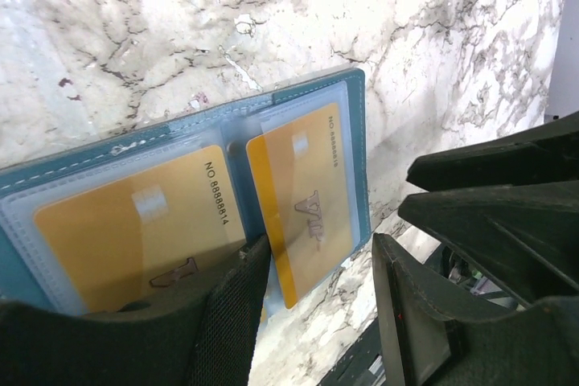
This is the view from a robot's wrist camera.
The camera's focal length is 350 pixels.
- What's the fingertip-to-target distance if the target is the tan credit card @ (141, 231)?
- 6.9 cm.
